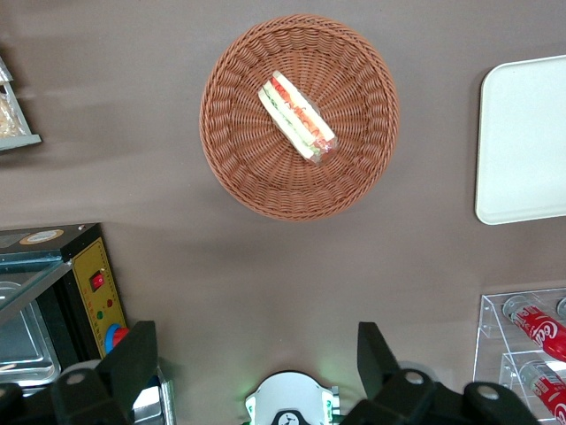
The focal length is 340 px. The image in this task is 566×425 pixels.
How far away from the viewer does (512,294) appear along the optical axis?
662 mm

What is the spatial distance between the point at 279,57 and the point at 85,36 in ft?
0.961

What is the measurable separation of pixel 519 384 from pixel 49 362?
88.3 centimetres

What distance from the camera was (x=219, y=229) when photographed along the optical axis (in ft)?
2.017

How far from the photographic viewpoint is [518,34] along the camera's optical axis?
51.6 centimetres

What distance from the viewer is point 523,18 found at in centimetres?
50.9

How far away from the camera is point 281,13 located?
505mm

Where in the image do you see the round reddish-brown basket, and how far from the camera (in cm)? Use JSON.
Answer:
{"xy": [239, 169], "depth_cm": 55.5}

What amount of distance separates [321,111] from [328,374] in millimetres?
532

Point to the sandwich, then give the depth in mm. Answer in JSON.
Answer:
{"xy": [295, 117], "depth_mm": 459}

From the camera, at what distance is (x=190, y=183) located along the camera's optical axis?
0.587 m

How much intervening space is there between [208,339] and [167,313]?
97 mm

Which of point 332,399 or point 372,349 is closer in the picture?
point 372,349

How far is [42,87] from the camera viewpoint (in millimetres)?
535

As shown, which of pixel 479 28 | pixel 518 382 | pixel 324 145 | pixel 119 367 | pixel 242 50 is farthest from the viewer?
pixel 518 382

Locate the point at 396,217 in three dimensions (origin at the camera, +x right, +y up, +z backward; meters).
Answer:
(0.198, 0.000, -0.610)

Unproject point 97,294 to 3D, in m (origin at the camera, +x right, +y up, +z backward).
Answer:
(-0.318, -0.131, -0.577)

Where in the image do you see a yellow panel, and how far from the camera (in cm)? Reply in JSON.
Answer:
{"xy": [93, 289], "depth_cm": 56.7}

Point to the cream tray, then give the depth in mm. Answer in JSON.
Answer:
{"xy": [521, 142], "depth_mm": 568}

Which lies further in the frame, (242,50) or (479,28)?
(479,28)

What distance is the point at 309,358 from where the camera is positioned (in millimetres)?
708
